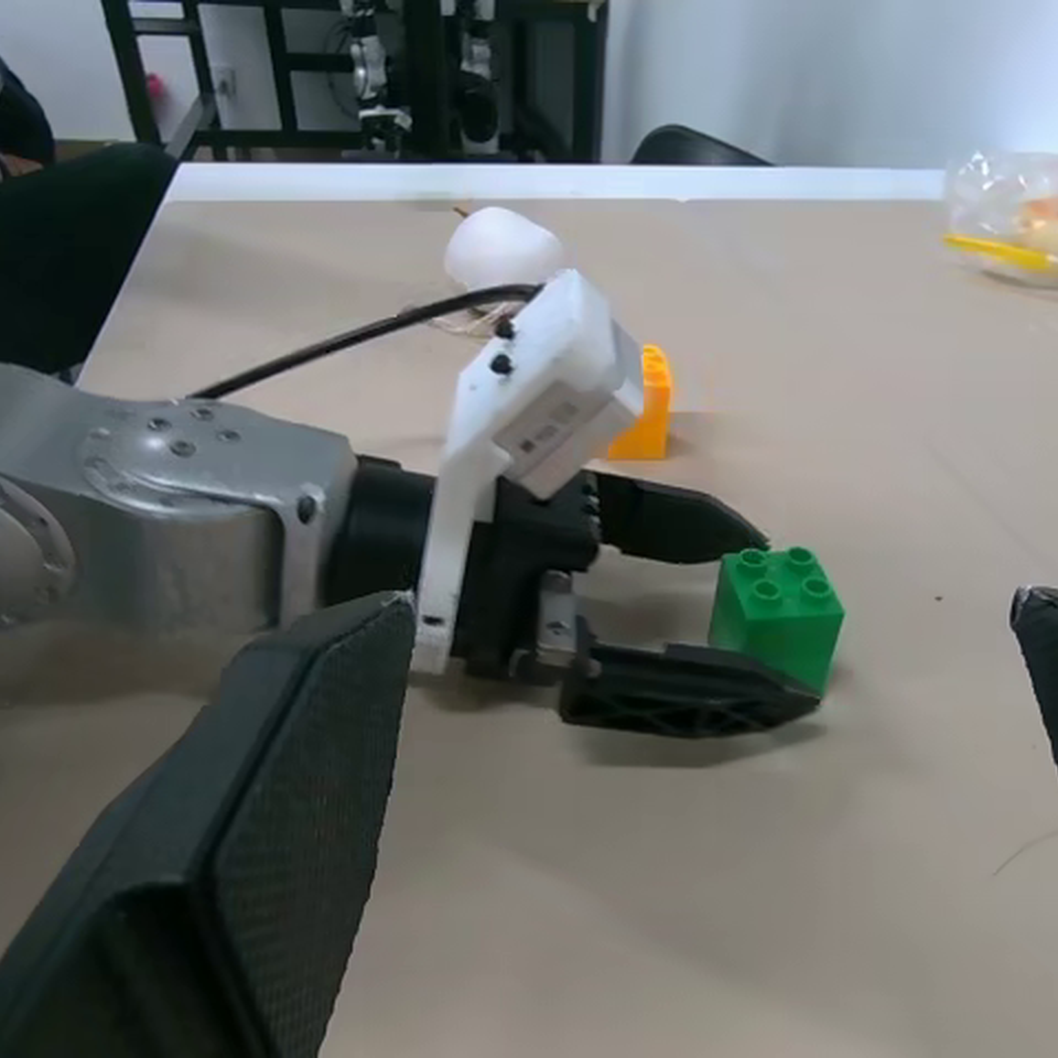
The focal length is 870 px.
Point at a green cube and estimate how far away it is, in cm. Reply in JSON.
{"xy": [779, 611], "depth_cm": 25.8}
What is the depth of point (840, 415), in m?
0.433
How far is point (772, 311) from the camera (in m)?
0.545
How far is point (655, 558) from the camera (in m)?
0.302
